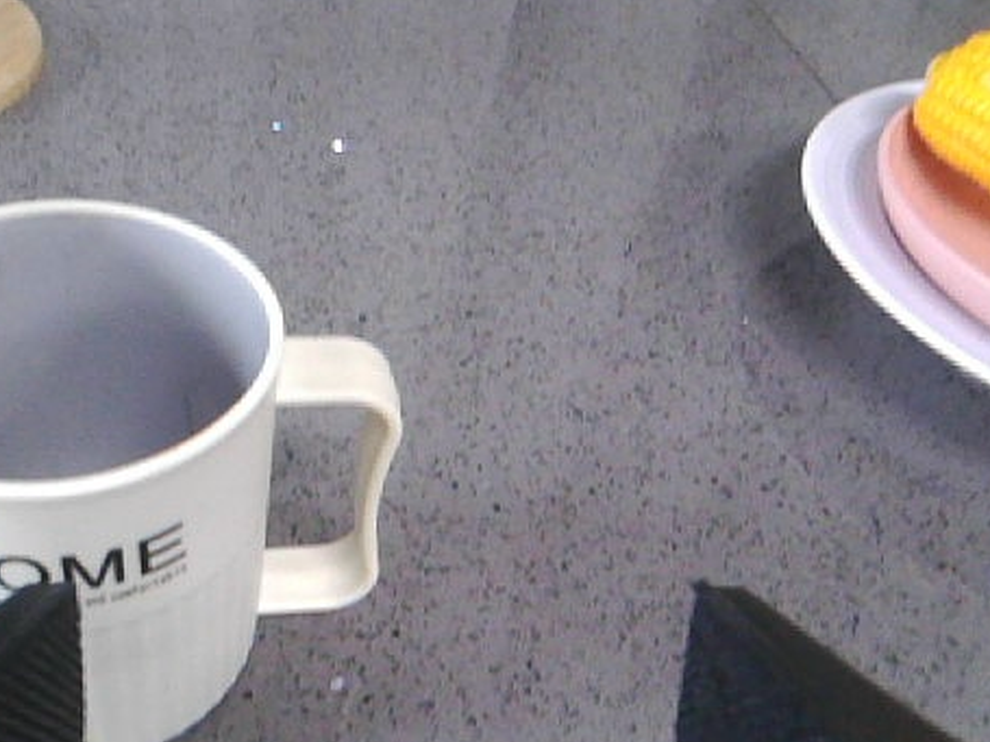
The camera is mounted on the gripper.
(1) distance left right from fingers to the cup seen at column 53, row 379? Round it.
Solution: Left 8 cm.
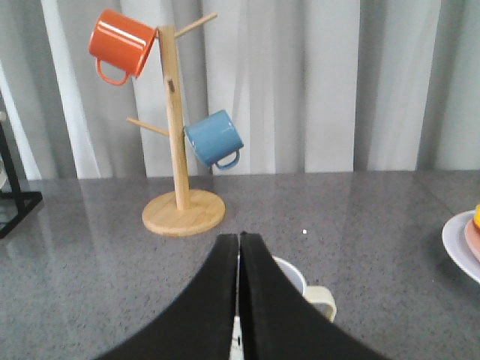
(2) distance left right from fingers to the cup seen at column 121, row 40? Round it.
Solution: Left 15 cm.
